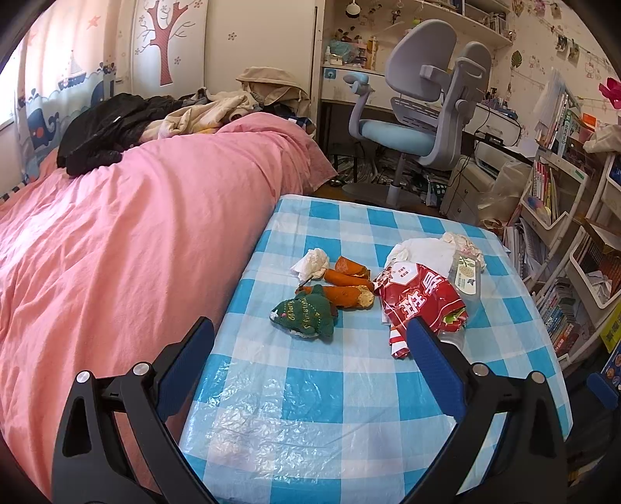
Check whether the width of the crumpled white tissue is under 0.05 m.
yep
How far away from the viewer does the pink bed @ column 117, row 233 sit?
~0.253 m
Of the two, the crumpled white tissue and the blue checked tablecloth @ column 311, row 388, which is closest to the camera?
the blue checked tablecloth
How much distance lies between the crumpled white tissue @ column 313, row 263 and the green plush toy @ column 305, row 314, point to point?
~0.090 m
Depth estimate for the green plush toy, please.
~0.240 m
